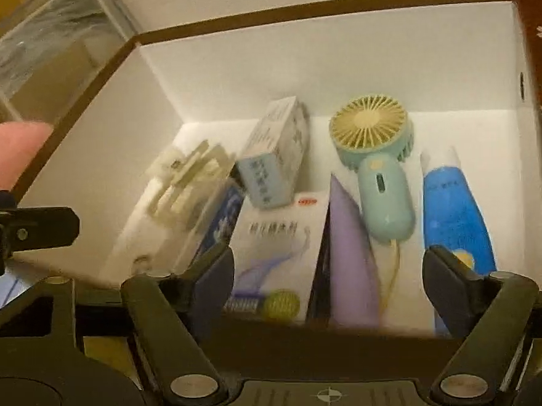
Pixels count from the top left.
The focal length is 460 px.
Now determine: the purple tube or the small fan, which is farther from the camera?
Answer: The farther one is the small fan.
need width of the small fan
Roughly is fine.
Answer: I'd estimate 60 millimeters.
